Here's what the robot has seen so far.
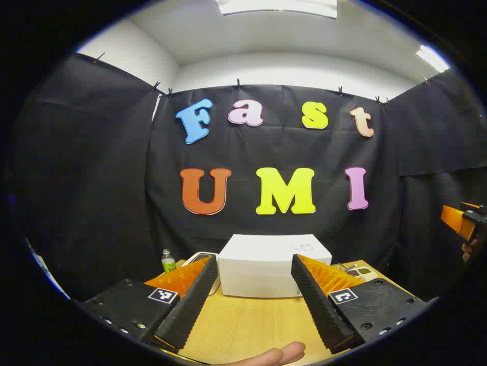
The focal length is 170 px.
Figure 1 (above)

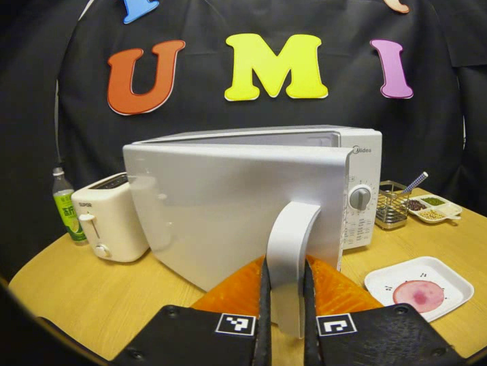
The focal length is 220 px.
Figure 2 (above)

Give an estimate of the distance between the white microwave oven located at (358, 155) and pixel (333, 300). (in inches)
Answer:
about 9.6 inches
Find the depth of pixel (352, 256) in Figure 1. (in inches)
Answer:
about 29.8 inches
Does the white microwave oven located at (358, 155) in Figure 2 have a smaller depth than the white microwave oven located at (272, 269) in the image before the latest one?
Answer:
yes
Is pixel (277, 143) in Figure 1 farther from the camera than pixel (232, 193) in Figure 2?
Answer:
yes
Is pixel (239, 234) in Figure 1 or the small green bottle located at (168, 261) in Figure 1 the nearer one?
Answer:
the small green bottle located at (168, 261) in Figure 1
